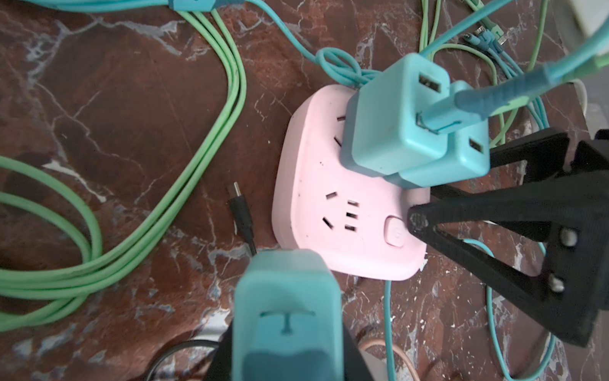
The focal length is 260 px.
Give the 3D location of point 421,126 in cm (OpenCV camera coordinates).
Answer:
(4.6, -2.4, 10.5)

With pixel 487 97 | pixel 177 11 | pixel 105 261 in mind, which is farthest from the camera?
pixel 177 11

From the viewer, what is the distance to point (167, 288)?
12.3 cm

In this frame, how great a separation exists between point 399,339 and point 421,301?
3.2 cm

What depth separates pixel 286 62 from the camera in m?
0.168

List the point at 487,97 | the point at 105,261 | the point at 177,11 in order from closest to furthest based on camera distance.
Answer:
the point at 487,97 → the point at 105,261 → the point at 177,11

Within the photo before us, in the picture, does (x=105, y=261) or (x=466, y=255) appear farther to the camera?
(x=466, y=255)

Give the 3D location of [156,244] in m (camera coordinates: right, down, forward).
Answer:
(-0.072, 0.024, 0.123)

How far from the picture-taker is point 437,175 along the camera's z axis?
0.420ft

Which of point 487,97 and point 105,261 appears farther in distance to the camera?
point 105,261

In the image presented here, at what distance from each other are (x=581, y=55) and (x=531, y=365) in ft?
0.982

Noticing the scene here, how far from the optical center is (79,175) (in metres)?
0.110

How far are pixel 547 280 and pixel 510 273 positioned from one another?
0.013 metres

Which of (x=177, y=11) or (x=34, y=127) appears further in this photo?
(x=177, y=11)

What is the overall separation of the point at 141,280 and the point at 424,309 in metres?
0.191

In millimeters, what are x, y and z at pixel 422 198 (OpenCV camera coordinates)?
(74, 5, 169)

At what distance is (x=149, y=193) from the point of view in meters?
0.123

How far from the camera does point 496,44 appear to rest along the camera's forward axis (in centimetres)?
28.9

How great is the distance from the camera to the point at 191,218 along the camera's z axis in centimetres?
13.1

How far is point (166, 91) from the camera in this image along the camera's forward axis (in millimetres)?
131

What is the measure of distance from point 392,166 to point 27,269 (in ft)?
0.527

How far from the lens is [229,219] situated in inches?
5.52

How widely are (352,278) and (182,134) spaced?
133 mm
